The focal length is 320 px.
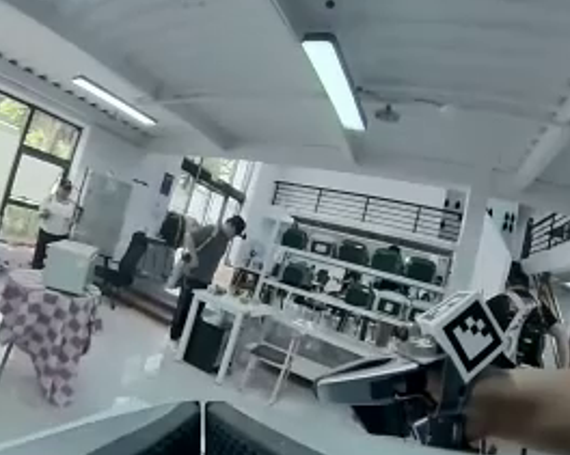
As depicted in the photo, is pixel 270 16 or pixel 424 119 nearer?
pixel 270 16

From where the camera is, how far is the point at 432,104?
9.085 feet

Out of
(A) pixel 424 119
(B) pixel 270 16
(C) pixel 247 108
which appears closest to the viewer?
(B) pixel 270 16

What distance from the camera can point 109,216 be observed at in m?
4.962

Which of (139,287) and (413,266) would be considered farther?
(139,287)

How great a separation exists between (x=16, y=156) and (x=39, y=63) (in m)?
1.567

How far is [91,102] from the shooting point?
15.295ft

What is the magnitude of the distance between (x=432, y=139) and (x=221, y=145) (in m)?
2.966

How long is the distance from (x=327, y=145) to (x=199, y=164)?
2.161 meters

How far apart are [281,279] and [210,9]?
9.883 ft

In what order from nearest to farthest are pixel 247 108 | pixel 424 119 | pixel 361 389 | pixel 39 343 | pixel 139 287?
pixel 361 389
pixel 39 343
pixel 424 119
pixel 247 108
pixel 139 287

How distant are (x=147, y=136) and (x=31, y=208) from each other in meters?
2.391

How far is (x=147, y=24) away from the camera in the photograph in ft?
8.356

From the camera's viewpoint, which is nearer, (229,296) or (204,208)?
(229,296)

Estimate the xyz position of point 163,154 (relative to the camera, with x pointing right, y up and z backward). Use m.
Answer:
(-1.996, 1.262, -5.144)

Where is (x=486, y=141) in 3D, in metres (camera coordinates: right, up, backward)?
(2.214, 0.931, -3.418)

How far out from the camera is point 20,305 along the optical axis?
1.478m

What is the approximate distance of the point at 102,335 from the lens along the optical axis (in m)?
3.127

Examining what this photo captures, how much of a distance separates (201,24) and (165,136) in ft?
9.916

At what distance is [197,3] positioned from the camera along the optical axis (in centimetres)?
223.3

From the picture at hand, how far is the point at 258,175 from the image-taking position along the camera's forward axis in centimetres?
588.2

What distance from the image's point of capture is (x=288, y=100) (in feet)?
11.668

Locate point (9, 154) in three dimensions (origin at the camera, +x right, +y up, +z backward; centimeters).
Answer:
(-419.1, 123.7, -389.1)
